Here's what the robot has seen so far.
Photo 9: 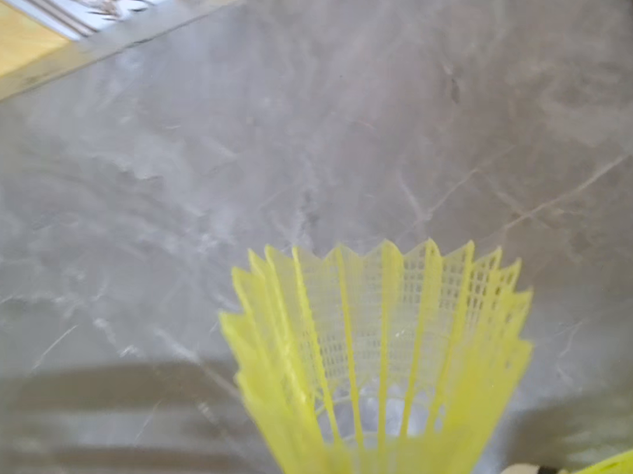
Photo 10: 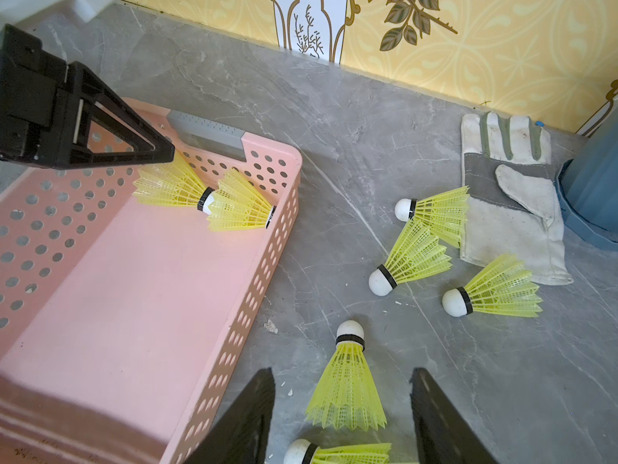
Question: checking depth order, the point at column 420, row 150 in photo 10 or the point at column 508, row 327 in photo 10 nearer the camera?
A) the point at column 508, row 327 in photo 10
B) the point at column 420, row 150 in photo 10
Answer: A

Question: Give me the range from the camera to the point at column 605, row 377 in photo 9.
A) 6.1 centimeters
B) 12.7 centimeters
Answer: B

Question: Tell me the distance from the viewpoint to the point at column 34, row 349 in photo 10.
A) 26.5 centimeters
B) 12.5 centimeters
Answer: A

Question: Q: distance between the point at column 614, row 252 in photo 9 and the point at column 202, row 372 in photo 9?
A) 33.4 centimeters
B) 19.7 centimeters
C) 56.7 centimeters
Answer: B

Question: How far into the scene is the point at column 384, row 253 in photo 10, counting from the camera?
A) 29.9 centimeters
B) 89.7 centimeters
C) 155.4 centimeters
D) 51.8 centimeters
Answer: A

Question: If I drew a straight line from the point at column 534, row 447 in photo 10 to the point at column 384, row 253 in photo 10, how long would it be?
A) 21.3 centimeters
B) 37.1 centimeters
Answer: A

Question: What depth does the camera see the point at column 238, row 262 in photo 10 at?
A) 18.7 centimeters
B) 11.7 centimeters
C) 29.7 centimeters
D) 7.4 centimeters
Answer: C

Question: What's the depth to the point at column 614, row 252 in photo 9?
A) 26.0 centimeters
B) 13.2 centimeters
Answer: B

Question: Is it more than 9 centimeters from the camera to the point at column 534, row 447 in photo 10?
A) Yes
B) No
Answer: A

